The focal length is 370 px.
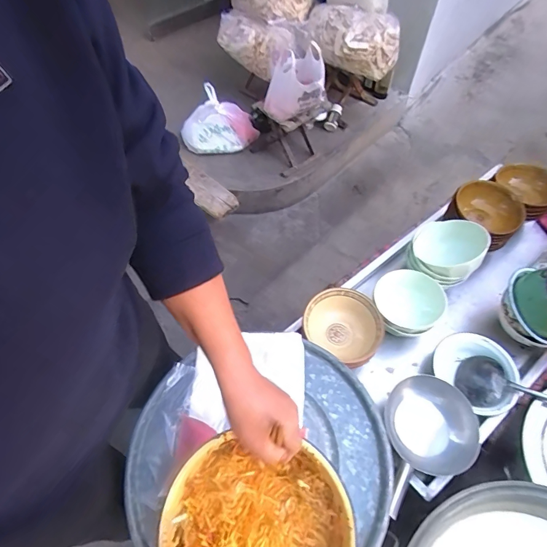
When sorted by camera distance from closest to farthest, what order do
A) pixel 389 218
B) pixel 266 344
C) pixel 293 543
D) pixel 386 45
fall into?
pixel 293 543 < pixel 266 344 < pixel 386 45 < pixel 389 218

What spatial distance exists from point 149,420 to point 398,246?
82.6cm

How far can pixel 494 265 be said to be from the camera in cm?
115.0

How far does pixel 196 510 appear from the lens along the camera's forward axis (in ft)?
1.61

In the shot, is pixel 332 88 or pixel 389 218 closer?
pixel 389 218

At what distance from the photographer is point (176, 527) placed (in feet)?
1.58

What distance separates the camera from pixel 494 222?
101.9cm

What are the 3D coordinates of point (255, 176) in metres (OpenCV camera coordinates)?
(-0.076, -0.422, 1.598)

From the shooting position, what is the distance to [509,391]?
2.805 ft

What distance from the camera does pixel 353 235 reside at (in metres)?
1.62

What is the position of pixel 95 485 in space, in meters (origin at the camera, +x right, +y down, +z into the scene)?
(-0.274, 0.327, 0.566)

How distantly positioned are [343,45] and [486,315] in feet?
3.65

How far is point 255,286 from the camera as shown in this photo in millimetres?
1529

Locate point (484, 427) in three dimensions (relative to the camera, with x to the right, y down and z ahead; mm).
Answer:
(484, 353, 842)

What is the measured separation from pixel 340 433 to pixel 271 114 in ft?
3.96

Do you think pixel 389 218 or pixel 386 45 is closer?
pixel 386 45

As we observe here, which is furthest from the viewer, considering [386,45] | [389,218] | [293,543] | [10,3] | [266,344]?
[389,218]

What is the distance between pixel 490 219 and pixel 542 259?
8.77 inches

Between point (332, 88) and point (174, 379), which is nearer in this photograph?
point (174, 379)

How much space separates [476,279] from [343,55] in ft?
3.26

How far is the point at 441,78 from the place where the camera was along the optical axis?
6.469 feet

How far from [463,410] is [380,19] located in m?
1.47

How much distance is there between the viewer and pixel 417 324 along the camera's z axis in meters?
0.94
